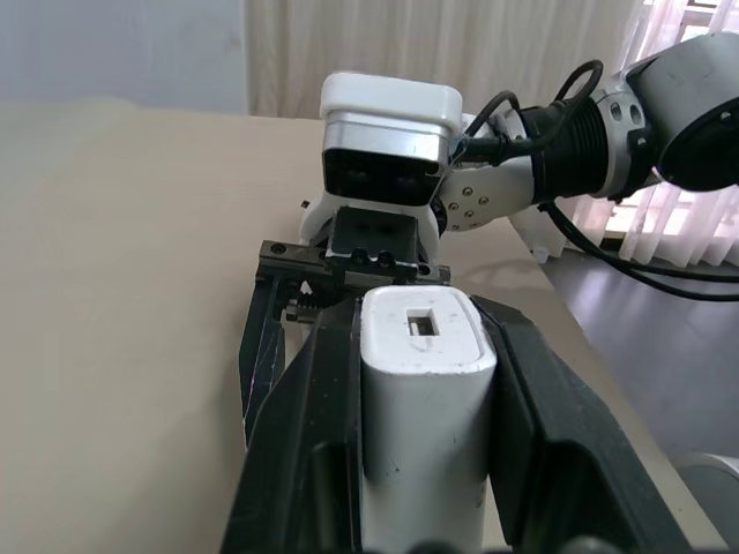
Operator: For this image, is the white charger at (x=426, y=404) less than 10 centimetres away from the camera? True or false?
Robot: True
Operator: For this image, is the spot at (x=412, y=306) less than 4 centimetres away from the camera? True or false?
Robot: False
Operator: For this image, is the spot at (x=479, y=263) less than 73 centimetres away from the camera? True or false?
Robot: True
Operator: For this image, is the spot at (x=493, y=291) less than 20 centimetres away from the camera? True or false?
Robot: False
